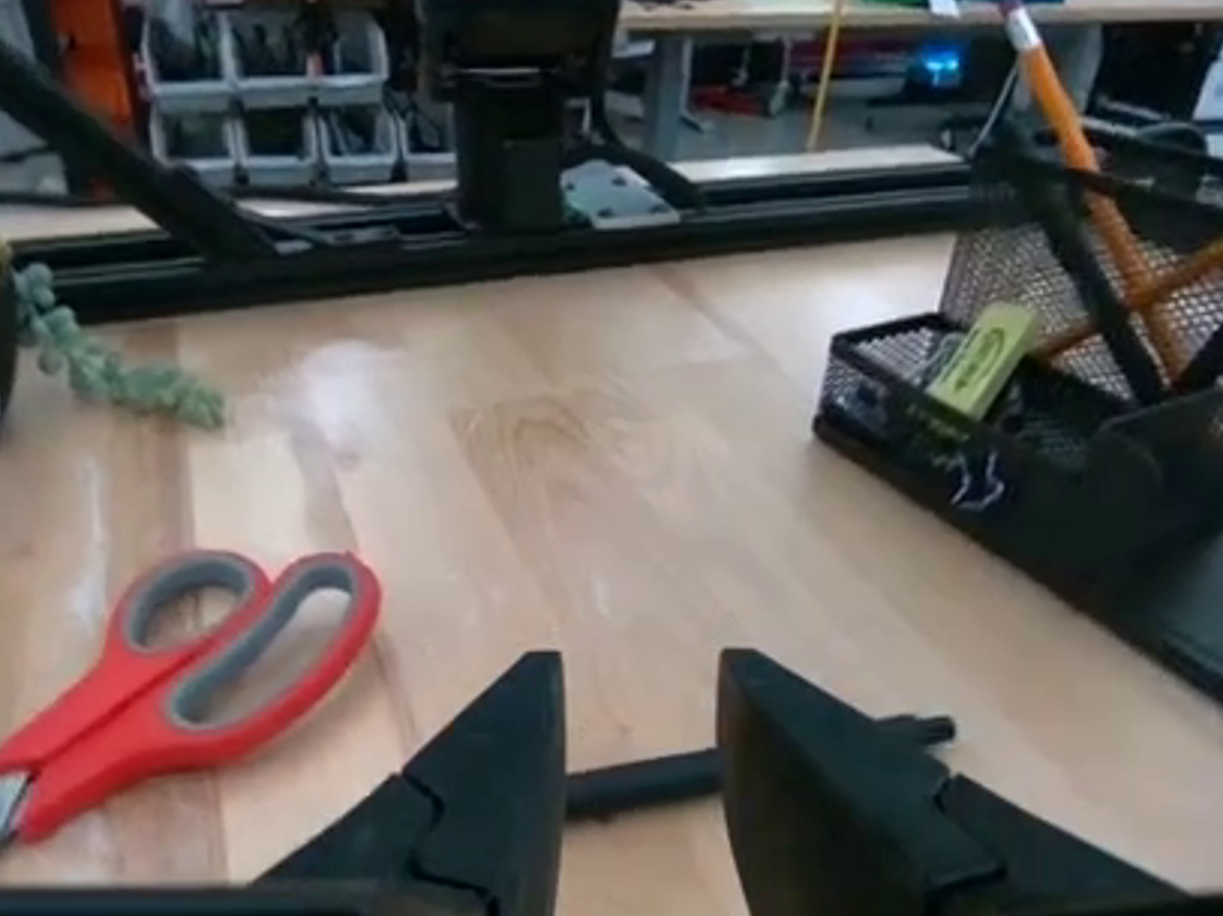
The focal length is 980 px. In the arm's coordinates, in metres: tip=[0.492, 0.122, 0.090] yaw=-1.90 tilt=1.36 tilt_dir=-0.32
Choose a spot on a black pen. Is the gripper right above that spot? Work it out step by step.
Black pen: pixel (647, 785)
Where the gripper would land: below the image
Gap right in the image ≈ 0.011 m
Gap up in the image ≈ 0.067 m
Image right, in the arm's axes = (cos(yaw), sin(yaw)) = (cos(-1.90), sin(-1.90)) = (-0.323, -0.946)
Image up, in the arm's axes = (-sin(yaw), cos(yaw)) = (0.946, -0.323)
Move = gap right × image right + gap up × image up = 0.011 × (-0.323, -0.946) + 0.067 × (0.946, -0.323) = (0.060, -0.032) m
Target = tip + move = (0.492, 0.122) + (0.060, -0.032) = (0.552, 0.090) m
Length of the move = √(0.060² + (-0.032)²) = 0.068 m
Lined up (within 0.02 m)? 0.068 ≥ 0.02, so no
